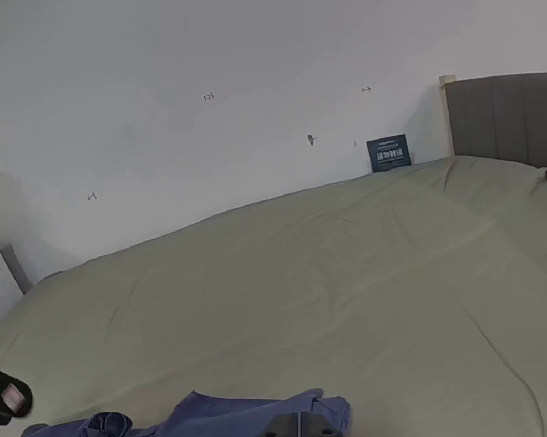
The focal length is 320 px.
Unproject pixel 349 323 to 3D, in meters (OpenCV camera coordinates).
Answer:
(0.101, 0.138, 0.391)

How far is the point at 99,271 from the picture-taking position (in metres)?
1.02

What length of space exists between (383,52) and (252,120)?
23.83 inches

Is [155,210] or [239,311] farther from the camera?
[155,210]

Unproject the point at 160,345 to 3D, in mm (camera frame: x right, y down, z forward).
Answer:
(-191, 201, 468)

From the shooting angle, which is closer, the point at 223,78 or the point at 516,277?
the point at 516,277

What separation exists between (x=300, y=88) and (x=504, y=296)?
108.4 centimetres

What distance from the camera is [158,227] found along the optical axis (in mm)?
1349

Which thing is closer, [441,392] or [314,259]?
[441,392]

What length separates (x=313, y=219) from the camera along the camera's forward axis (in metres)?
0.82

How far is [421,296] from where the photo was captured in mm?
398

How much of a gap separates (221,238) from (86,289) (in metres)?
0.47

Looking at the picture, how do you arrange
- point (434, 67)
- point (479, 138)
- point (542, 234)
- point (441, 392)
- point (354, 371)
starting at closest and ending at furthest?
point (441, 392), point (354, 371), point (542, 234), point (479, 138), point (434, 67)

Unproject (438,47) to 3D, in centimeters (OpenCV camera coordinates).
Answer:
(67.7, -78.1, 113.8)

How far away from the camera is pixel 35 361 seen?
21.12 inches

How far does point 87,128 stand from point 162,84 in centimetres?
38.6

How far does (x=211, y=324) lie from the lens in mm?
484

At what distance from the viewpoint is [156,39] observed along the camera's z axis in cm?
113.2

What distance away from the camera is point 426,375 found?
0.889 ft

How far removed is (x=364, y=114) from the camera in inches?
48.46

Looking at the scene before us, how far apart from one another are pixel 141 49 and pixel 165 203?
67.1 centimetres

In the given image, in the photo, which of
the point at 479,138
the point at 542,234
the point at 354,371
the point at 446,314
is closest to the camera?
the point at 354,371

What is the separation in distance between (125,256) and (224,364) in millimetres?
873
